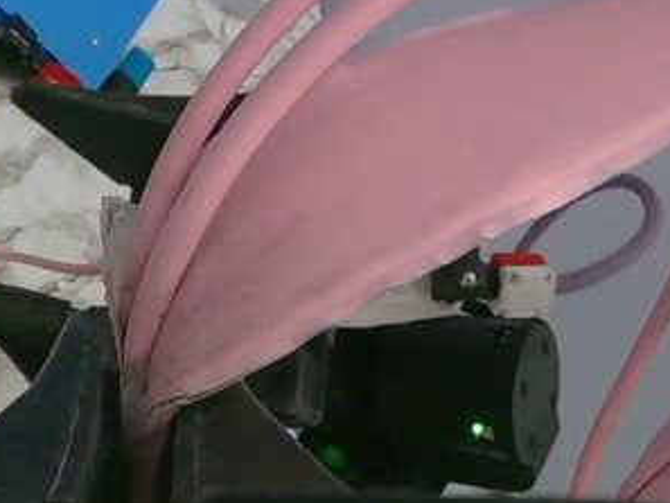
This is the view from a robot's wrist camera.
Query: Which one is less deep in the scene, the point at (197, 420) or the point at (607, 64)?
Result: The point at (197, 420).
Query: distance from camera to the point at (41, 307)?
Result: 289 millimetres.
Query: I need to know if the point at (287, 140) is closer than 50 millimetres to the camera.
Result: No.
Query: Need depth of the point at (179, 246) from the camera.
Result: 111 millimetres.
